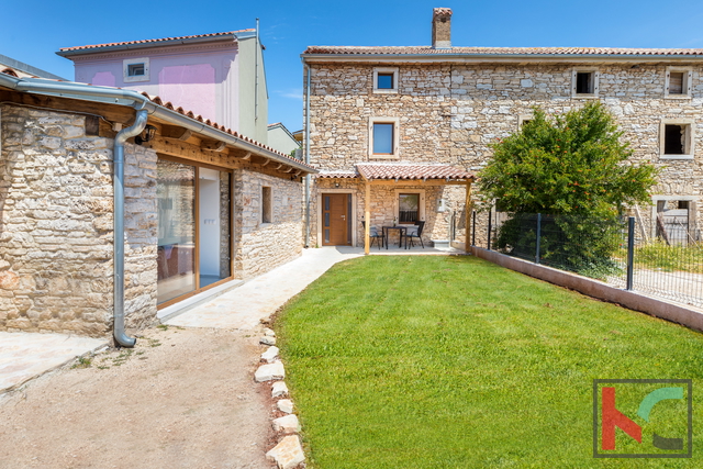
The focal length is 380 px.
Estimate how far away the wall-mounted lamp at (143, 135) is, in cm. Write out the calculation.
Opposite edges: (154, 126), (137, 144)
Real size ≈ 28.5 cm
Apparent size = √((154 - 137)² + (144 - 126)²) = 25 px
Depth = focal length · real size / apparent size = 380 · 28.5 / 25 = 433.2 cm
